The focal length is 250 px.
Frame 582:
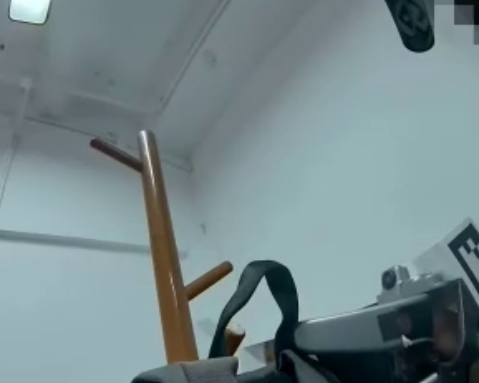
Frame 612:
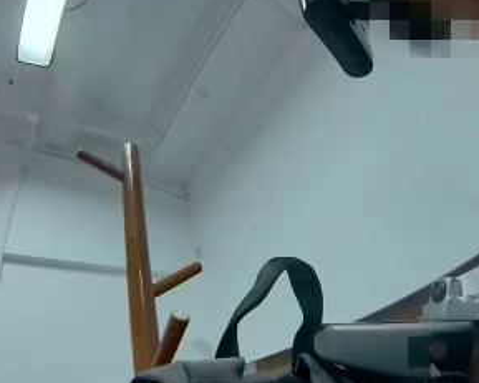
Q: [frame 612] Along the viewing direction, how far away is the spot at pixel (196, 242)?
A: 2.05 m
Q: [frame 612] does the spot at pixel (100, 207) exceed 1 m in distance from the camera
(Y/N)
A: Y
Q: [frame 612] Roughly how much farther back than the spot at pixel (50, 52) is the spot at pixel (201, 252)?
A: 0.86 m
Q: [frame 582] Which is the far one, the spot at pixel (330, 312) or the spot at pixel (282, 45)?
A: the spot at pixel (282, 45)
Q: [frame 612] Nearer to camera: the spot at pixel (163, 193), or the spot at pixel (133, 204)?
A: the spot at pixel (133, 204)
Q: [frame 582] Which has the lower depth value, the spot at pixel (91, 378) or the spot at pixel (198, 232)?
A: the spot at pixel (91, 378)
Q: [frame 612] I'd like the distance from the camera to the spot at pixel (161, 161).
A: 2.17 m
